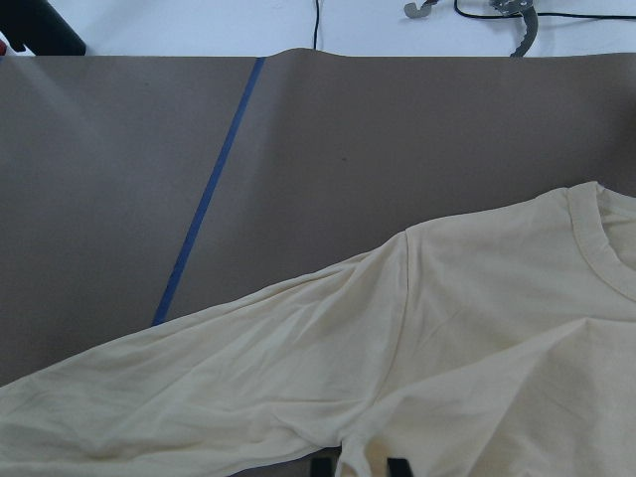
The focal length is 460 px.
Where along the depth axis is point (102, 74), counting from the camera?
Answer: It's 54.4 centimeters away.
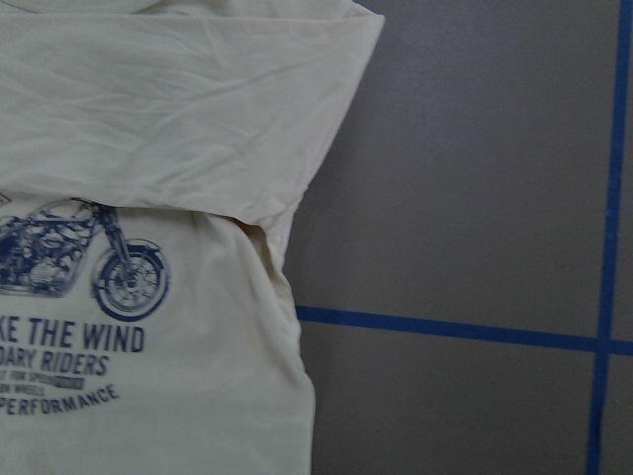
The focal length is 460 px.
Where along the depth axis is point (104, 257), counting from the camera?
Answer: It's 30.9 centimeters away.
